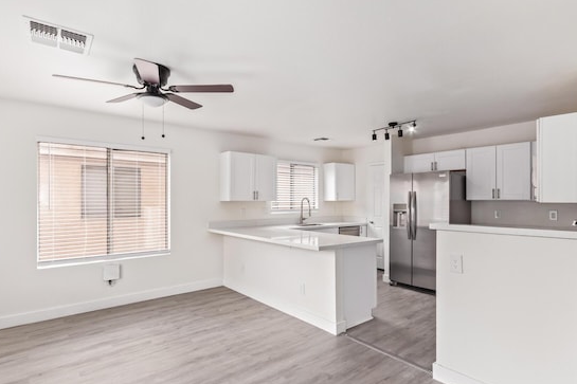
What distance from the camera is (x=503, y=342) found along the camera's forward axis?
2.14 m

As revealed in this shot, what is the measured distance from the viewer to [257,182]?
5192mm

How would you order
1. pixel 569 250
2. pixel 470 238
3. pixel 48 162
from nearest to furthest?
pixel 569 250
pixel 470 238
pixel 48 162

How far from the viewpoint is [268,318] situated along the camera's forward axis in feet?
12.1

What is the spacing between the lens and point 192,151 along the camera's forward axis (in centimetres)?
482

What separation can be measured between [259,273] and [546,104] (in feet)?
13.1

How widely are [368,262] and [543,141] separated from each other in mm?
1973

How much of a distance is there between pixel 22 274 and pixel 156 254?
1479 millimetres

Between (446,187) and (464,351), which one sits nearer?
(464,351)

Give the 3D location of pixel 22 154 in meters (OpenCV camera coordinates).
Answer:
(-2.98, -0.41, 3.52)

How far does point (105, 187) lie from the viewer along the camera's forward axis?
13.5ft

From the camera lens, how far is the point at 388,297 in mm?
4536

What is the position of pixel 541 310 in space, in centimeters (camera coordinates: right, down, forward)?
(155, 73, 200)

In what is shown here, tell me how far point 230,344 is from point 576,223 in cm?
315

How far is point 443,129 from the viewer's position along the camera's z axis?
199 inches

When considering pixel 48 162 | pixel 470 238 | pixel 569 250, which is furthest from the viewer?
pixel 48 162

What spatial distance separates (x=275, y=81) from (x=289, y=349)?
2486 mm

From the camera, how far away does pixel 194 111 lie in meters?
3.94

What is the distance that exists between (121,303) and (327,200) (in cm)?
415

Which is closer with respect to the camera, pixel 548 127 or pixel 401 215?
pixel 548 127

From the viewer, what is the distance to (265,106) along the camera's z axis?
3.76 m

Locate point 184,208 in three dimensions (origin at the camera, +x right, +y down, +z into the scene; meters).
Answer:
(-1.55, 0.25, 4.74)
